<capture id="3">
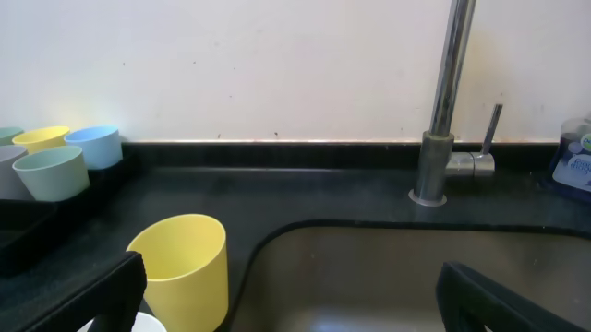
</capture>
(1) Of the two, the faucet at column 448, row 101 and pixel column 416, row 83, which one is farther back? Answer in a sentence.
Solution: Pixel column 416, row 83 is further away.
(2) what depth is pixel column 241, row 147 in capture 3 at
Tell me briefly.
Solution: Somewhere near 50.4 centimeters.
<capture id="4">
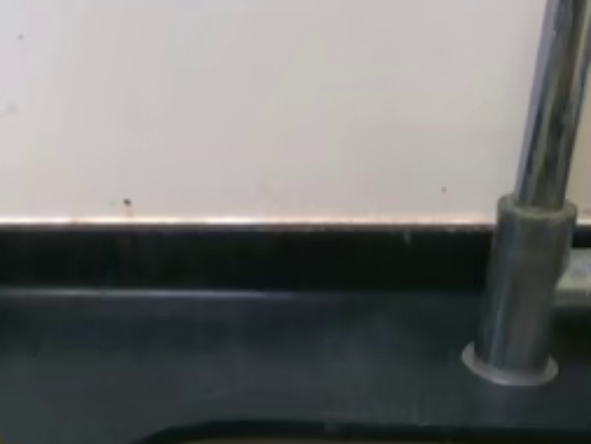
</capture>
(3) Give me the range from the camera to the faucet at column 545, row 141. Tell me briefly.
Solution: Around 38.4 centimeters.
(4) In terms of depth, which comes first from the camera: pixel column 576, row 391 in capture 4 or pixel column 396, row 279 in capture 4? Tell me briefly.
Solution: pixel column 576, row 391 in capture 4
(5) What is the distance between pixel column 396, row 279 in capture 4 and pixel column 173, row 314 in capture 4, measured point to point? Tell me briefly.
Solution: 14.3 centimeters
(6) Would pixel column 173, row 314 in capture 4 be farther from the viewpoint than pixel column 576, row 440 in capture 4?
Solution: yes
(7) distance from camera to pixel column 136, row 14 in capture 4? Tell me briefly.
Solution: About 45.0 centimeters.
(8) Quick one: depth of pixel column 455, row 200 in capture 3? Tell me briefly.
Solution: Depth: 40.3 centimeters.
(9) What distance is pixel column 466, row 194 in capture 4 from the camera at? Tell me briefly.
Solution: Looks like 50.1 centimeters.
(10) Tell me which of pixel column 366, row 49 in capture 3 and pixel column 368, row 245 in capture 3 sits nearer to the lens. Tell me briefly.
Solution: pixel column 368, row 245 in capture 3
